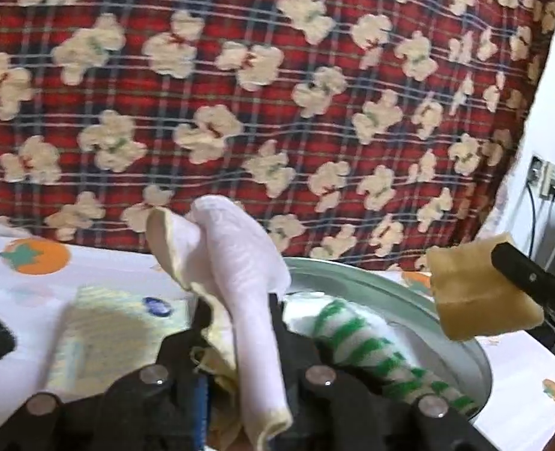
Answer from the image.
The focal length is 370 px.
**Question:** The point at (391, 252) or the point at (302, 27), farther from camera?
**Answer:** The point at (391, 252), it's more distant.

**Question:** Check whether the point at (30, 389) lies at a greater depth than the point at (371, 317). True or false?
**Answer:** false

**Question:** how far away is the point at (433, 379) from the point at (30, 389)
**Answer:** They're about 13 inches apart.

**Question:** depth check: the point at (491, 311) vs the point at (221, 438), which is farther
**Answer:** The point at (491, 311) lies farther out.

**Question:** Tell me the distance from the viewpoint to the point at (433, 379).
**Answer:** Its depth is about 11 inches.

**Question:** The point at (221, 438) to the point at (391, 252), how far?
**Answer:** It's about 23 inches.

